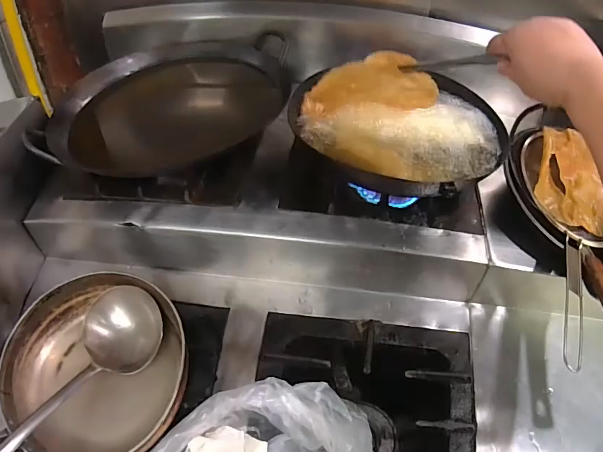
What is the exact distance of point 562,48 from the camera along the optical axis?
30.6 centimetres

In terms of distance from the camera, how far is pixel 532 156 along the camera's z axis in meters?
0.667

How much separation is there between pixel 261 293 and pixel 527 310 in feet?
1.437

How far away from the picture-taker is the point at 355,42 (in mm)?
946

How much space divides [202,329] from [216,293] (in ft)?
0.217

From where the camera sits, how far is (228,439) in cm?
50.5

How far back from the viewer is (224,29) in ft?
2.652

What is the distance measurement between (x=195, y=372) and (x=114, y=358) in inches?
4.81

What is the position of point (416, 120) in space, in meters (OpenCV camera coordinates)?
(0.172, -0.166, 0.654)

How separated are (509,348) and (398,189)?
0.974 feet

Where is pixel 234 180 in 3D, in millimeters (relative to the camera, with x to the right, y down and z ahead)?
(-103, -72, 683)

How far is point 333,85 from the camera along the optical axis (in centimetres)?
53.9

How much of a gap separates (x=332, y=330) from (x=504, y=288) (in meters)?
0.303

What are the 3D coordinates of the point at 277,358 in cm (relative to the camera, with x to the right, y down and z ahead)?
(-3.5, 18.3, 59.7)

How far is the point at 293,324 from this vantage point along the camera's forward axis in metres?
0.643

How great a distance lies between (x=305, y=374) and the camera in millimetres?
654

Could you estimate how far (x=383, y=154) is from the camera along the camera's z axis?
60.8 centimetres

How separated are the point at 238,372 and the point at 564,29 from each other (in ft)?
1.881
